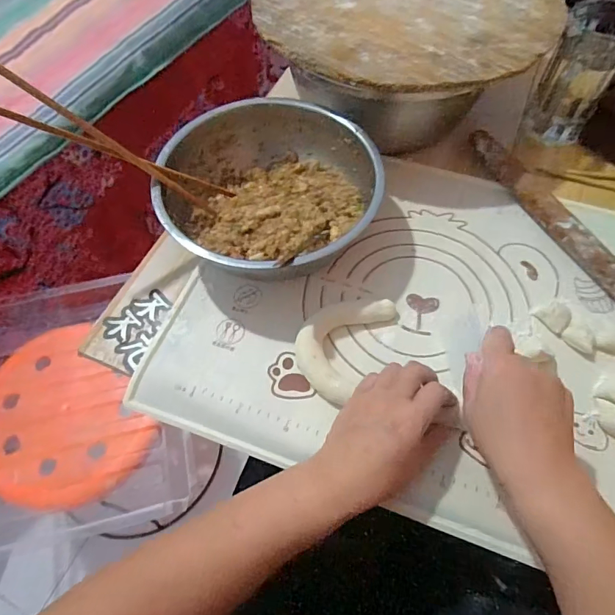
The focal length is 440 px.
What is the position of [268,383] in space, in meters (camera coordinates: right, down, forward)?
(-0.037, 0.074, 0.420)

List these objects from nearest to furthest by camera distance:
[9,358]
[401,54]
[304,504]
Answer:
[304,504]
[401,54]
[9,358]

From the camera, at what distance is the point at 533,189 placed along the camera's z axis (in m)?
0.498

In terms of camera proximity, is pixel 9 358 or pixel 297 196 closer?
pixel 297 196

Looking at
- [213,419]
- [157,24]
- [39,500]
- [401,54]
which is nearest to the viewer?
[213,419]

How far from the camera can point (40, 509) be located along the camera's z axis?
1.896 ft

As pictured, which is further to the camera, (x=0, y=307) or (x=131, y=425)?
(x=0, y=307)

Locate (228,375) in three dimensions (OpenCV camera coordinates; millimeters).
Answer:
(-77, 66, 426)

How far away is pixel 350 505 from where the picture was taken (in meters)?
0.318

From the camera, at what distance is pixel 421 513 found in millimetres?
363

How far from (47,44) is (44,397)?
61.0 cm

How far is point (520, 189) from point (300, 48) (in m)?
0.295

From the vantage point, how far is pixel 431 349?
434 mm

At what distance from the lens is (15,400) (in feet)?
2.119

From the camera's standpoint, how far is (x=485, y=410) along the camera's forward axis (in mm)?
316

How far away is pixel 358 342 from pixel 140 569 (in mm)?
261

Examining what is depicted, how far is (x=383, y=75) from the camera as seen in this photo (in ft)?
1.447

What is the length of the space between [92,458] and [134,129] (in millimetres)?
608

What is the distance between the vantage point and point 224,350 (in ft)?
1.441

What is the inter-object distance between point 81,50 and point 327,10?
531mm

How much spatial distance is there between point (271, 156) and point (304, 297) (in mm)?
201

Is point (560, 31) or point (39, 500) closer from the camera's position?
point (560, 31)

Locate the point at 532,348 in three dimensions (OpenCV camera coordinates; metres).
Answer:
(0.215, 0.039, 0.414)
